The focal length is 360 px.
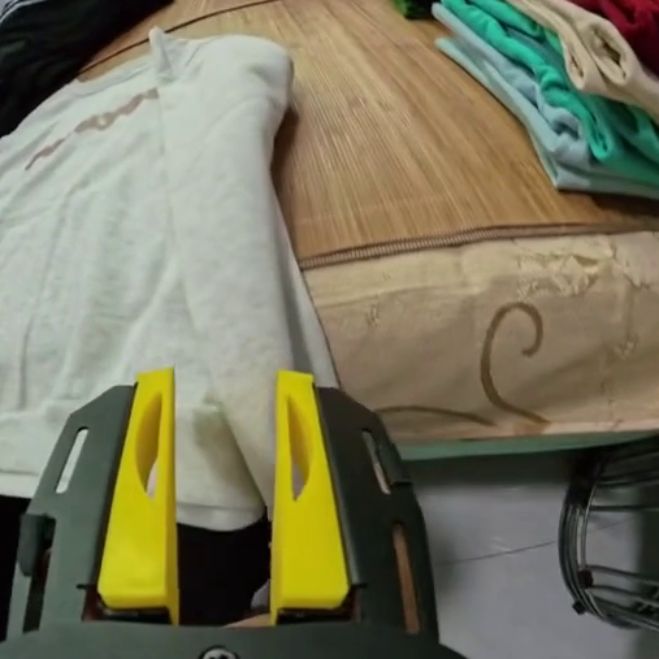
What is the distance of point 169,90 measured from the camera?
0.425 metres

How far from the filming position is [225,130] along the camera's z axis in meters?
0.272

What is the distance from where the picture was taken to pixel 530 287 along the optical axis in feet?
0.846

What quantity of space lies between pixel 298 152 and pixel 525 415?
32.4cm

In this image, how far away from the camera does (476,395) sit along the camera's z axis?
0.292 m

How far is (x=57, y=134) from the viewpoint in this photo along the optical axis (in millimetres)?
469

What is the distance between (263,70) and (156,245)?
20.7 cm

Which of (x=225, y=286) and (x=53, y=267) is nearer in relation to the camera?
(x=225, y=286)

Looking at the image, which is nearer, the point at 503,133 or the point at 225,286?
the point at 225,286

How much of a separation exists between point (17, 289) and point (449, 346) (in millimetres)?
431

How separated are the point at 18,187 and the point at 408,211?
0.566m

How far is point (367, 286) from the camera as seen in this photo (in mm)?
266

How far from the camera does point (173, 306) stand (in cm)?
25.5

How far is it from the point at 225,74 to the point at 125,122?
0.222 m

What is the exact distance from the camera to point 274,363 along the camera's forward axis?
194mm

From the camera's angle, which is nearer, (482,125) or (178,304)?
(178,304)

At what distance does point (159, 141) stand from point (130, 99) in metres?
0.197

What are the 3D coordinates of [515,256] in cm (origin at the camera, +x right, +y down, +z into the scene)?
(14.3, -5.7, 26.6)

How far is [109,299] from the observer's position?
27.2 cm

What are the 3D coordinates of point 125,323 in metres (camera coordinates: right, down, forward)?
(-0.161, -0.009, 0.259)

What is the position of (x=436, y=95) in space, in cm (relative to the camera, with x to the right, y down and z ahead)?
(13.7, -26.6, 38.0)
